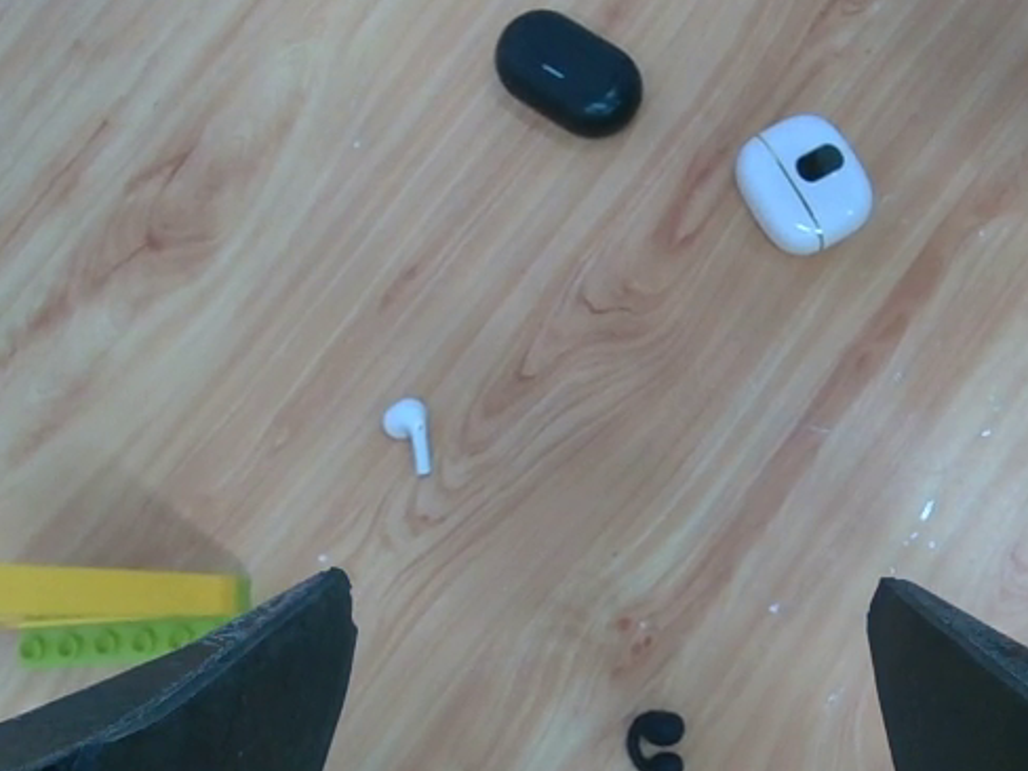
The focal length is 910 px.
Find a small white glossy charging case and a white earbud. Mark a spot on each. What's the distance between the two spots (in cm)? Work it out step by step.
Small white glossy charging case: at (803, 182), depth ≈ 35.2 cm
White earbud: at (407, 418), depth ≈ 36.7 cm
Gap across the image ≈ 18.1 cm
Depth gap = 36.7 - 35.2 = 1.5 cm
Total distance = sqrt(gap across the image^2 + depth gap^2) = sqrt(18.1^2 + 1.5^2) = 18.2 cm
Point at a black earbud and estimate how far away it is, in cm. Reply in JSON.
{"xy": [656, 729], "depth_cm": 34.3}
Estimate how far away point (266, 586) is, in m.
0.38
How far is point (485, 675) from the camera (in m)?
0.36
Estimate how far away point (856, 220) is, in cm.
35.5
